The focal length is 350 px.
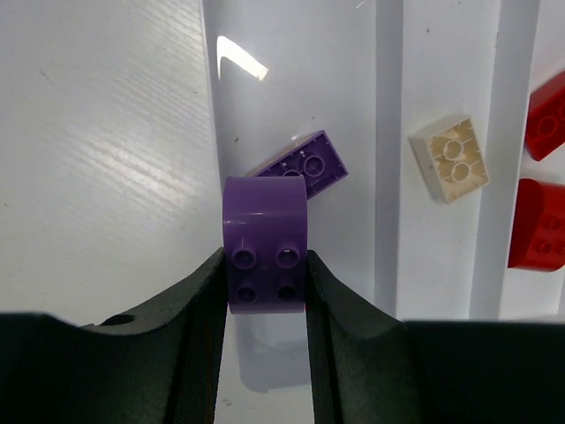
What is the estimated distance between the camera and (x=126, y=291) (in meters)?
0.245

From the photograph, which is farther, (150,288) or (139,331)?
(150,288)

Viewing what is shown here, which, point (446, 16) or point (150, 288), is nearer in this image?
point (446, 16)

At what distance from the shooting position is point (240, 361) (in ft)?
0.826

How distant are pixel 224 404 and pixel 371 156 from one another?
0.229 meters

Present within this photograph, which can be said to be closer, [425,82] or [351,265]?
[425,82]

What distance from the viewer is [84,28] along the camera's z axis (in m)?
0.195

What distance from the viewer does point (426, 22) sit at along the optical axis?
8.24 inches

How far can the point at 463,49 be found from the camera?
0.216 metres

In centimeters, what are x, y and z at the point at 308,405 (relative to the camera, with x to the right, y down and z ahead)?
(2.3, 16.3, 29.2)

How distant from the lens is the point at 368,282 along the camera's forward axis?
0.260 m

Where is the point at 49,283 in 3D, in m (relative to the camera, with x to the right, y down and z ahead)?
(-0.161, 0.049, 0.238)

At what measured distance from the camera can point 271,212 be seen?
0.125 metres

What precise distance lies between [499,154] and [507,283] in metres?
0.112

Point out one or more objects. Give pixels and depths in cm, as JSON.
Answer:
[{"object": "flat purple brick", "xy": [302, 164], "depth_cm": 21.2}, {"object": "white tray", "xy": [296, 79], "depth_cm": 21.3}, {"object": "purple rounded brick", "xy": [265, 225], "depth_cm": 12.5}, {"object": "tan brick", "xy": [451, 158], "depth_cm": 21.5}]

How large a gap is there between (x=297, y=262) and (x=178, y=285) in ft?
0.143

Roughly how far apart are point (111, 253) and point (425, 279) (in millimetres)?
229

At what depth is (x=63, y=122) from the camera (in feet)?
0.685
